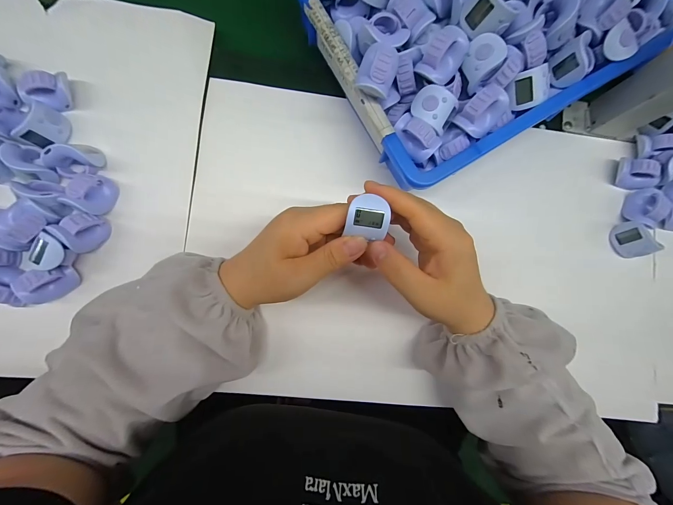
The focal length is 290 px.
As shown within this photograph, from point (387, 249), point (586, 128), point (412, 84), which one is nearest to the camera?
point (387, 249)

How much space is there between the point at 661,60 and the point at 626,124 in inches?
2.46

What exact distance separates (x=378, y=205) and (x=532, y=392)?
0.631 ft

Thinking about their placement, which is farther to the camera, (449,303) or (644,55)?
(644,55)

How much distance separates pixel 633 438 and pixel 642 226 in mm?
527

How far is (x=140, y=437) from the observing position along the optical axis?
0.229 meters

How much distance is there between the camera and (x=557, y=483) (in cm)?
24.3

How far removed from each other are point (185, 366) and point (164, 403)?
29 millimetres

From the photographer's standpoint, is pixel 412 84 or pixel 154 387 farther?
pixel 412 84

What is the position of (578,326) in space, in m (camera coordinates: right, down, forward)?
(0.340, 0.104, 0.410)

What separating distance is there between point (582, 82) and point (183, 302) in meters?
0.380

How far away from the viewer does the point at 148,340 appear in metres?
0.216

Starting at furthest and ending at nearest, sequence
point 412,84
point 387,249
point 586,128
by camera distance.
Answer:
point 586,128
point 412,84
point 387,249

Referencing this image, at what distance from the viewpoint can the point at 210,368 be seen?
224 millimetres

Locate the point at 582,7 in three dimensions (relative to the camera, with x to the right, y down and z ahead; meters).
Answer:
(0.228, -0.226, 0.270)

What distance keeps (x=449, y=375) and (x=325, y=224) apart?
0.534ft

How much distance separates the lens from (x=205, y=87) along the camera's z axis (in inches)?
11.67

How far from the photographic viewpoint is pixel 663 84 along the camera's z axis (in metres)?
0.268

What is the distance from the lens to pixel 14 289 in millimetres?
245

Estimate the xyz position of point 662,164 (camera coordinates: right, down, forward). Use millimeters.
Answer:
(348, -94, 312)

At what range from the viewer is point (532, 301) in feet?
1.462

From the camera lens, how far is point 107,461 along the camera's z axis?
0.212 meters

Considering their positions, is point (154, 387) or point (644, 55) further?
point (644, 55)
